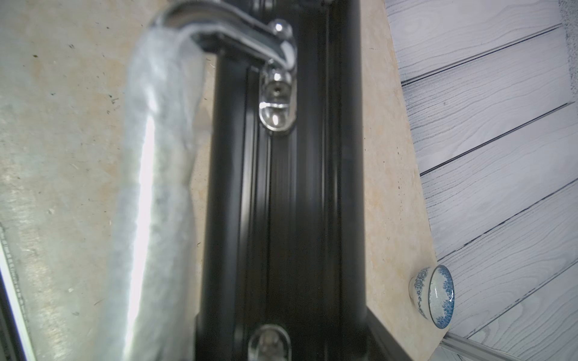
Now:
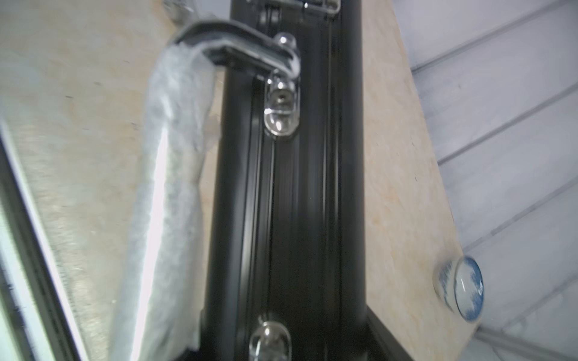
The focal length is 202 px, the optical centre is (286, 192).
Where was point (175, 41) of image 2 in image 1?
moved
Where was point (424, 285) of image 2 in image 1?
[400, 290]
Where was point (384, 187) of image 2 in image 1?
[369, 192]
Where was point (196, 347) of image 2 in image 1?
on the gripper
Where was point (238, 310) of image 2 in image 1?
moved
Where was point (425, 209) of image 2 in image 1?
[405, 217]
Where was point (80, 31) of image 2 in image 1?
out of view
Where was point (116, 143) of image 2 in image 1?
[89, 114]
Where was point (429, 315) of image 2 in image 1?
[403, 320]
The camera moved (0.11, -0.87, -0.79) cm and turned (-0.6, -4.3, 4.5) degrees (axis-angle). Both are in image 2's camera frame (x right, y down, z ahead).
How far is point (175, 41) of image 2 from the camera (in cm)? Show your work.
In image 1: it moved, so can't triangulate
Depth: about 4.7 cm
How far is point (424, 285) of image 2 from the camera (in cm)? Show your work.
In image 1: (400, 290)
Lens distortion: small, but non-square pixels can throw off triangulation
Depth: about 40.7 cm
